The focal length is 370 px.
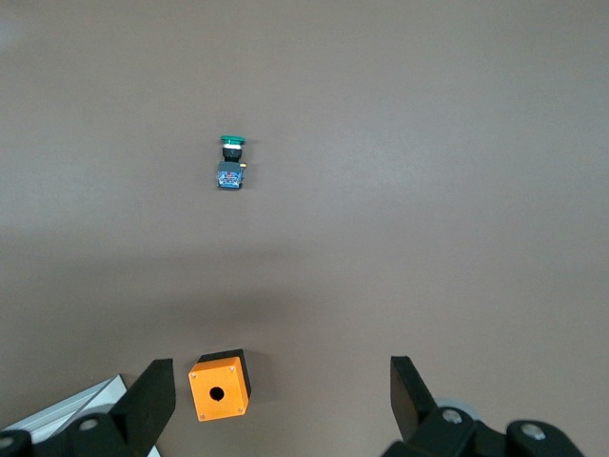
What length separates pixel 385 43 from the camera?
55.7cm

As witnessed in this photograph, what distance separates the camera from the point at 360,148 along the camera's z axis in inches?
22.56

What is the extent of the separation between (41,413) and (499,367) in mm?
755

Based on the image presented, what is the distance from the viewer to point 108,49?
56.7 cm

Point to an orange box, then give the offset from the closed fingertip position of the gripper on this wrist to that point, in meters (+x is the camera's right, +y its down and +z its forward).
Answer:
[219, 387], offset (-0.120, 0.175, 0.383)

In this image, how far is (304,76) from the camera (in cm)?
56.4

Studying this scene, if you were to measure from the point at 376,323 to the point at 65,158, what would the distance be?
56.6cm

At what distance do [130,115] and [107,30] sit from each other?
133 mm

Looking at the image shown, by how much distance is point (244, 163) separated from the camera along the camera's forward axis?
579mm

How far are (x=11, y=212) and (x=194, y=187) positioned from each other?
304mm

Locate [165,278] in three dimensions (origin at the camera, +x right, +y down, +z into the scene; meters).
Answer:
(-0.231, 0.079, 0.599)

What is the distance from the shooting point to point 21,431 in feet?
0.327

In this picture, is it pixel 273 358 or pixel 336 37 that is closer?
pixel 336 37

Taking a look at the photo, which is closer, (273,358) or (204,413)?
(204,413)

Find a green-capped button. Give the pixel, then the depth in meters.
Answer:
(230, 162), 0.555 meters

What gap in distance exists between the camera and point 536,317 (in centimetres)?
59.2

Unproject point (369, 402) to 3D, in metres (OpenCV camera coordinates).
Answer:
(0.105, 0.287, 0.612)

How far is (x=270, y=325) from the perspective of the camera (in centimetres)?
60.3
